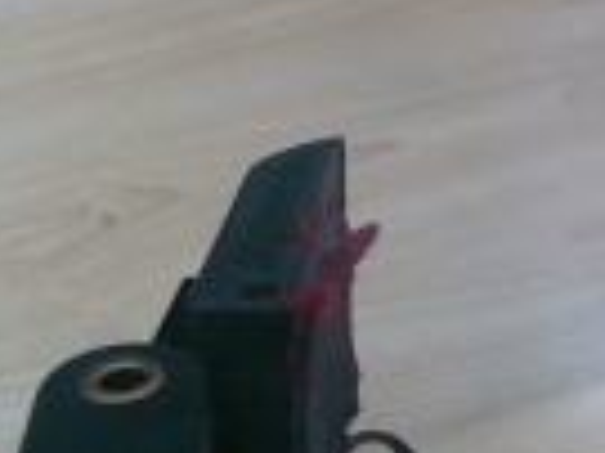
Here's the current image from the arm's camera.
Tell me the distance from the viewpoint to the surface at 315,311.
about 8.0 cm

What depth does the camera see the surface at 190,257 at?
about 28.1 cm

Distance of the surface at 504,145 from the lens?
about 31.4 cm

Give the depth of the surface at 575,401 relative to the camera.
about 24.9 cm

